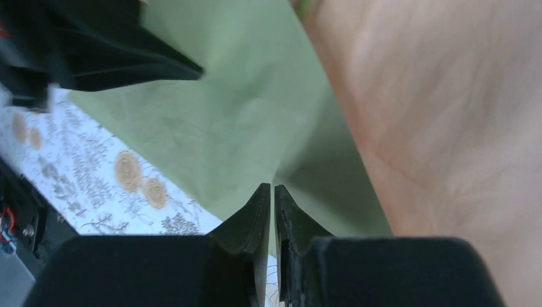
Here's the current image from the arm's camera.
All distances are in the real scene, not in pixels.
how far between the spot at <130, 196> and the spot at <240, 180>
No need to be exact.
about 135 mm
how far between the spot at <195, 70> and the spot at <167, 55>
No need to be exact.
about 26 mm
how far between the spot at <87, 151> and the spot at <381, 142>
No need to be exact.
about 289 mm
Need depth of the spot at <195, 70> from the camera. No need to be exact.
about 192 mm
i need the depth for the spot at <87, 151>
No need to be exact.
about 289 mm
Who's farther from the camera here, the spot at <167, 55> or the spot at <511, 71>?
the spot at <167, 55>
Is the spot at <381, 142> nearer to the point the photo was taken from than the spot at <240, 180>? Yes or no?
yes
